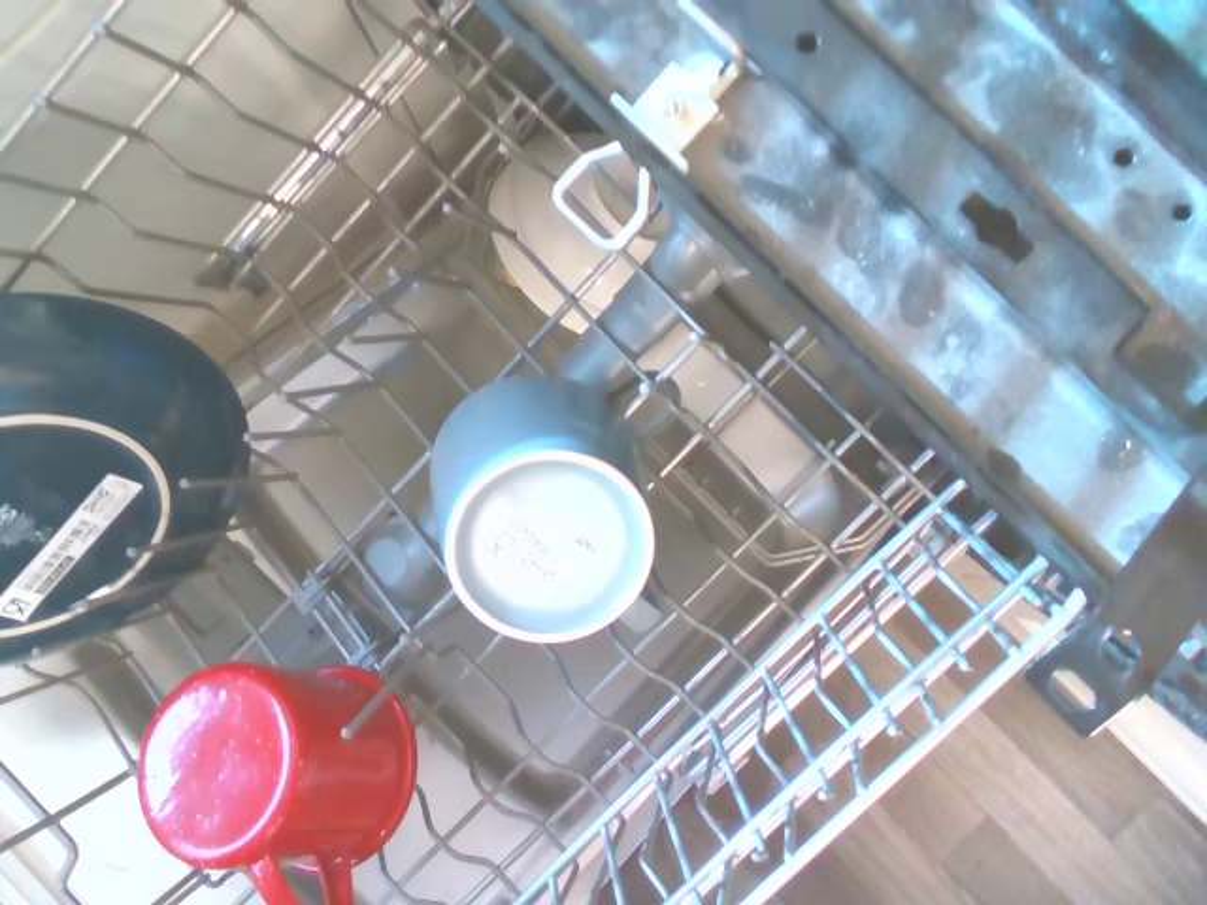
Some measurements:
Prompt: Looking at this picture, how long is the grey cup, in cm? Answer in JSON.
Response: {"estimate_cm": 11.0}

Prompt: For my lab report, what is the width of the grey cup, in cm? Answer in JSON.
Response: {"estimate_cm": 7.8}

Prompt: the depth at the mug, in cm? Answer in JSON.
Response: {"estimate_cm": 43.7}

